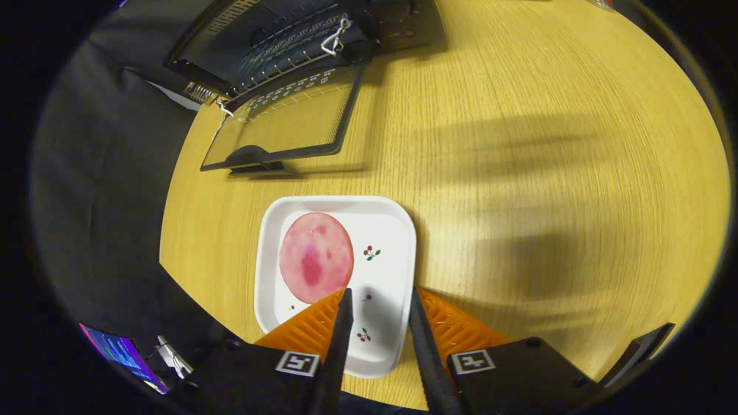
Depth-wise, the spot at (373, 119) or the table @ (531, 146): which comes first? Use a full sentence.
Looking at the spot at (373, 119) and the table @ (531, 146), the camera sits closer to the table @ (531, 146).
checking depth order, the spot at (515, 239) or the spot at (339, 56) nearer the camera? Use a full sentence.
From the camera's viewpoint, the closer of the spot at (515, 239) and the spot at (339, 56) is the spot at (515, 239).
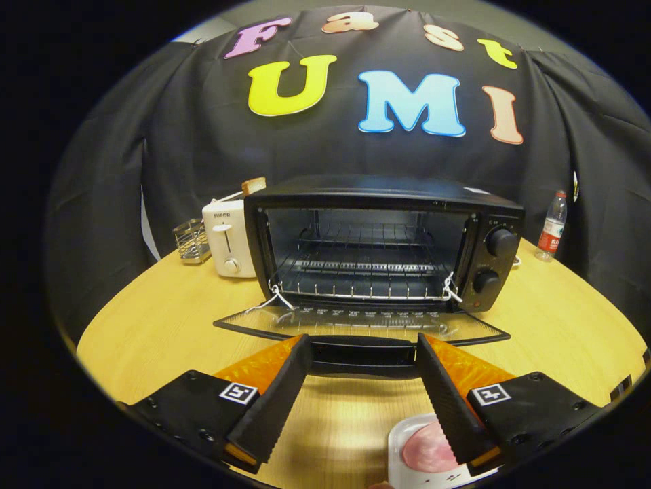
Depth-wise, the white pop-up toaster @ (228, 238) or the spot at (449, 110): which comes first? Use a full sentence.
Looking at the white pop-up toaster @ (228, 238) and the spot at (449, 110), the camera sits closer to the white pop-up toaster @ (228, 238).
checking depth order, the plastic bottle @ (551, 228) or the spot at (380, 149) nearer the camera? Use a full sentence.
From the camera's viewpoint, the closer of the plastic bottle @ (551, 228) and the spot at (380, 149) is the plastic bottle @ (551, 228).
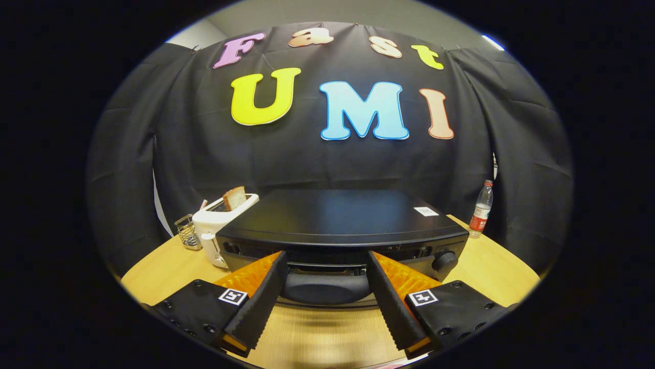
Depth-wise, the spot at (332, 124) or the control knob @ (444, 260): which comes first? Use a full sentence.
Looking at the spot at (332, 124) and the control knob @ (444, 260), the camera sits closer to the control knob @ (444, 260).
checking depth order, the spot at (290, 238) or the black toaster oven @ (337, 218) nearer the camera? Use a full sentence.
From the camera's viewpoint, the closer of the spot at (290, 238) and the black toaster oven @ (337, 218) is the spot at (290, 238).
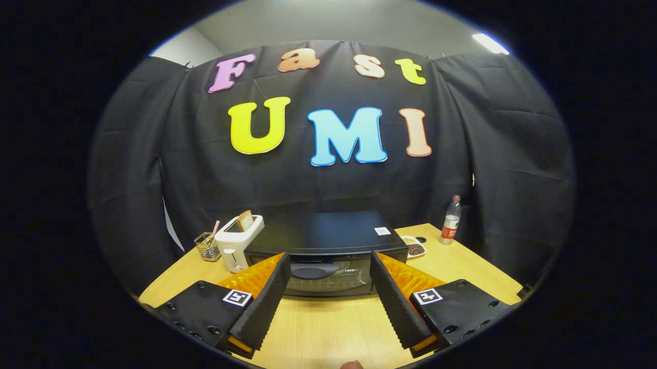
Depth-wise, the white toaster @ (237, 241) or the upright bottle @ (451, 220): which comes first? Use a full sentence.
Looking at the white toaster @ (237, 241) and the upright bottle @ (451, 220), the camera sits closer to the white toaster.
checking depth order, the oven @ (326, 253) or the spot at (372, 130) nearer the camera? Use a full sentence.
From the camera's viewpoint, the closer of the oven @ (326, 253) and the spot at (372, 130) is the oven @ (326, 253).
